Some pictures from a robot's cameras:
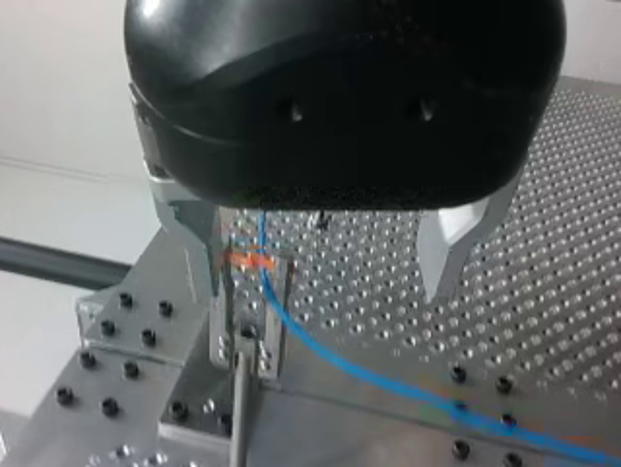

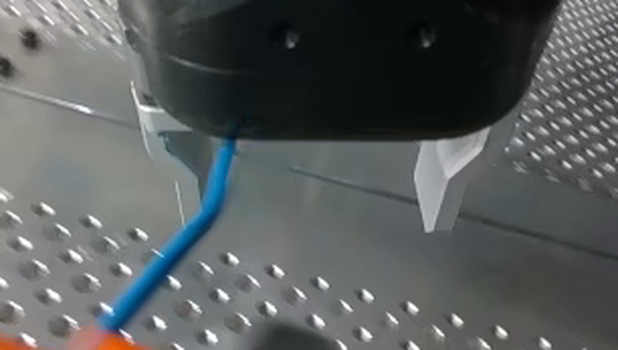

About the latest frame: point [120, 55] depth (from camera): 343mm.
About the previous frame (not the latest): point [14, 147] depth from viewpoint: 1809mm.
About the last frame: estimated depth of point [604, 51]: 525mm.
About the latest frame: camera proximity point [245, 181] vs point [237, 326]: Point [237, 326].
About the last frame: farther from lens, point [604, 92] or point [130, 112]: Point [604, 92].
